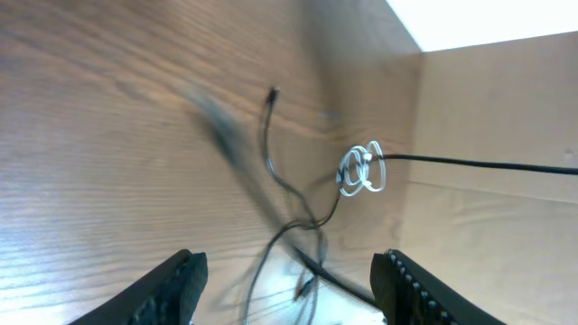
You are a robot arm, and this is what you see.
As seen in the photo, which lies farther from the camera: the spot located at (497, 107) or point (4, 192)?
the spot located at (497, 107)
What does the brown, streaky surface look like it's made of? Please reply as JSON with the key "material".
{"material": "wood"}
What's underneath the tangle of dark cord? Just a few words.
A brown wood-grain surface
I'm checking: point (51, 42) further than 0.3 metres from the camera? (yes/no)
no
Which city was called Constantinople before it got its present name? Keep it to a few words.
Istanbul, in Turkey
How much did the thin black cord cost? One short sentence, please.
I can't tell from the photo what the cord cost.
